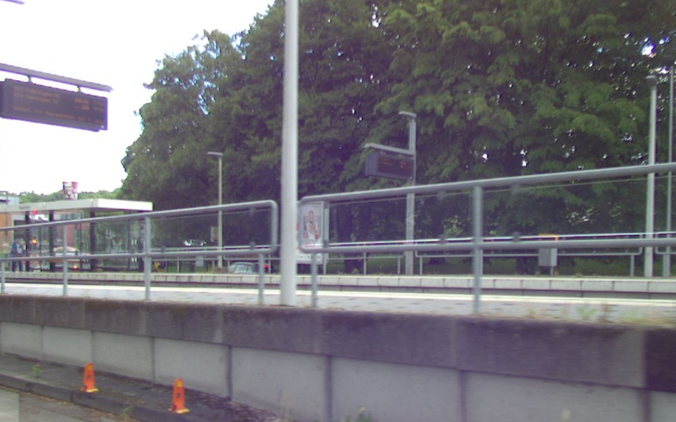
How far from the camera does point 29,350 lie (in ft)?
27.7

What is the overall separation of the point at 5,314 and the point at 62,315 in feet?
5.06

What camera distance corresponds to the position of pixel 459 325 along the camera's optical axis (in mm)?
4437

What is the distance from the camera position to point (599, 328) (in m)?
3.86

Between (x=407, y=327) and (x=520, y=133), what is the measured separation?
22.5 meters

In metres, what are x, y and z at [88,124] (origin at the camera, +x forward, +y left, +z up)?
(10.73, 3.98, 1.34)

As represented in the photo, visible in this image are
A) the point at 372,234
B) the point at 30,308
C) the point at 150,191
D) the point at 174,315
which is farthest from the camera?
the point at 150,191

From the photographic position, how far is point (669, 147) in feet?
80.2

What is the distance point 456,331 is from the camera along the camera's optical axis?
4.47 m

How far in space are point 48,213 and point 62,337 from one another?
67.0 ft

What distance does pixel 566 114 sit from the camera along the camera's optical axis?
23.0 metres

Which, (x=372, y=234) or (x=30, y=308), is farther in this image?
(x=372, y=234)

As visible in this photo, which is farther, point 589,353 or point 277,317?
point 277,317

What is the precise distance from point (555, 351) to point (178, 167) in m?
37.3

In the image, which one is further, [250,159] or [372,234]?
[372,234]

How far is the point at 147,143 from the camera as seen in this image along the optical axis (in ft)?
145

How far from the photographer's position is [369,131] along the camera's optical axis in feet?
98.7

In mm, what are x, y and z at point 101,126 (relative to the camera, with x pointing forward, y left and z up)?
(10883, 3828, 1323)

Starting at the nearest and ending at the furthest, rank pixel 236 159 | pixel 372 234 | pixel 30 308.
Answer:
pixel 30 308, pixel 236 159, pixel 372 234

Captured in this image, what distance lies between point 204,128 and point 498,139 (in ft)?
71.3

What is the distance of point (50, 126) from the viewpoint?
34.6ft

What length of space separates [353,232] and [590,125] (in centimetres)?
1733

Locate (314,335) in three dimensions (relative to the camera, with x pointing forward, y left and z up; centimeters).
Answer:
(525, 18, -96)
